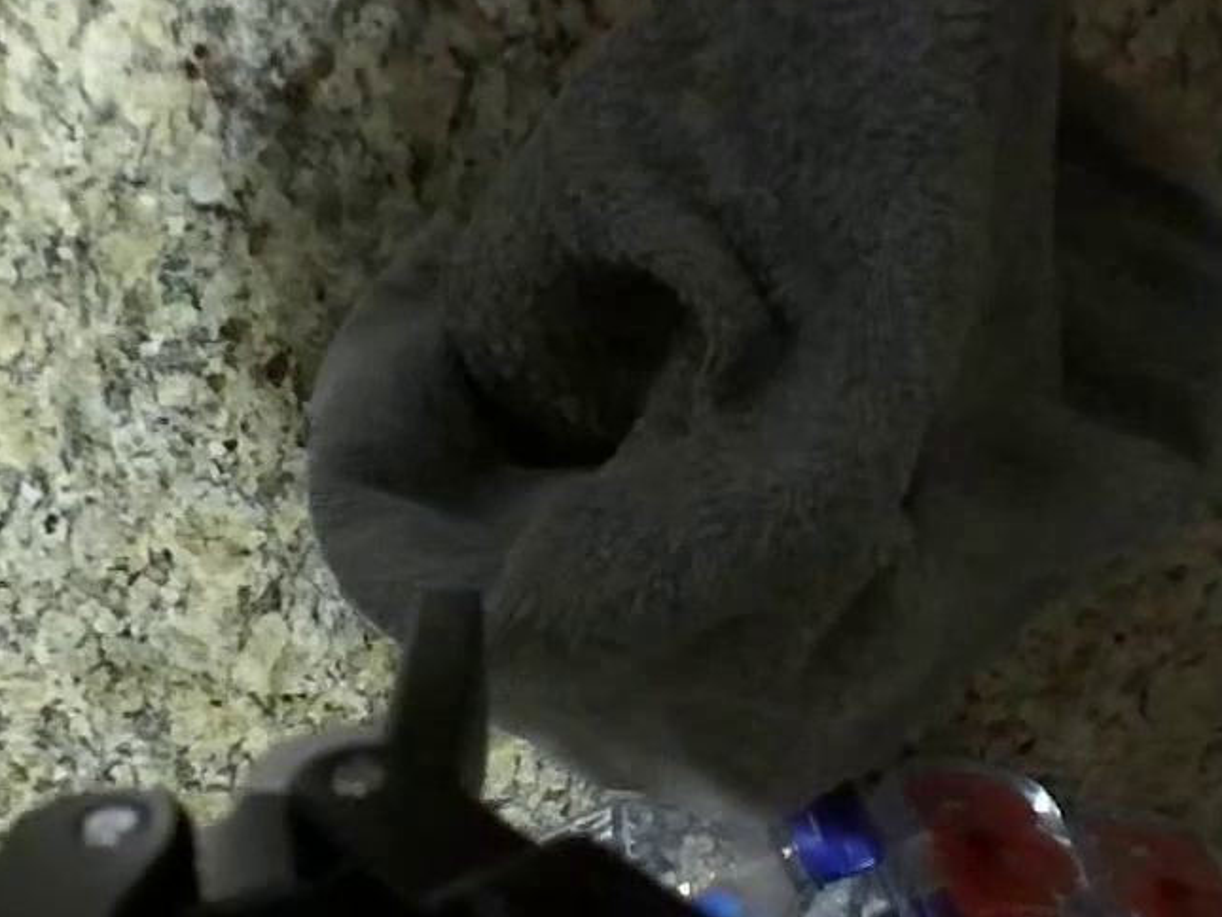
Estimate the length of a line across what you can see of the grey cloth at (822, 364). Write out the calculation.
True span ≈ 17.6 cm
Edge pixels: (576, 60), (1028, 618)
Span in pixels = √((1028 - 576)² + (618 - 60)²) = 718 px
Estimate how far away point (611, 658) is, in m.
0.278
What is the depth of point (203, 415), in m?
0.397
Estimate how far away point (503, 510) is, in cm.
34.4
